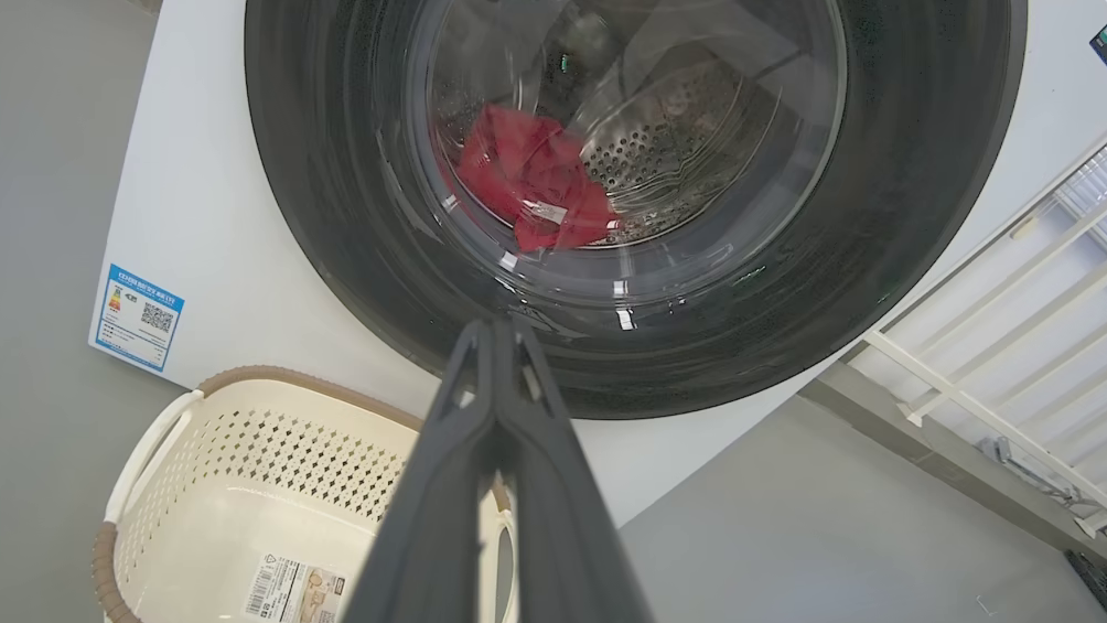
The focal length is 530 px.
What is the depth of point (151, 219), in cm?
41.1
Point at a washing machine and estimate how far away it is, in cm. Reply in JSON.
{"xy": [681, 43], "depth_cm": 39.0}
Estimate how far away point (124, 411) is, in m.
0.478
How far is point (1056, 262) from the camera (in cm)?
100.8
